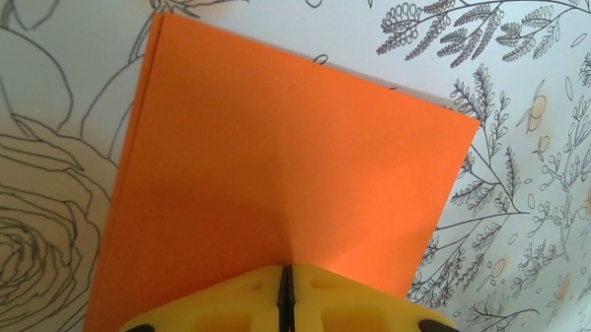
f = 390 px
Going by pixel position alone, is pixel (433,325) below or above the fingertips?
below
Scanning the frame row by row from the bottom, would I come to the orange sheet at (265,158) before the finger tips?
no
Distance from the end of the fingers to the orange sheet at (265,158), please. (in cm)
3.4 cm
